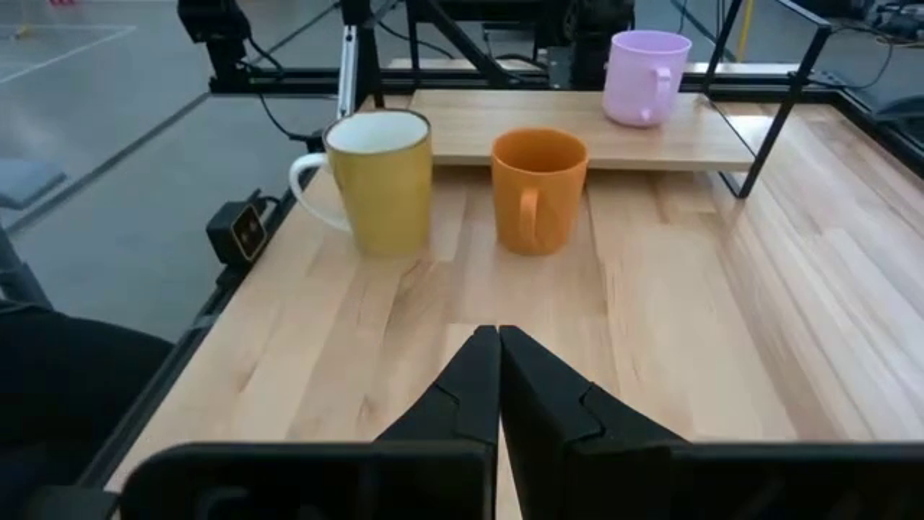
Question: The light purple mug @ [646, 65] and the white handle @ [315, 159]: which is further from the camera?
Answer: the light purple mug

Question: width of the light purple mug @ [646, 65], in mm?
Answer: 81mm

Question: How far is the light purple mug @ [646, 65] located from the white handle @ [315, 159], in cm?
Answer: 36.5cm

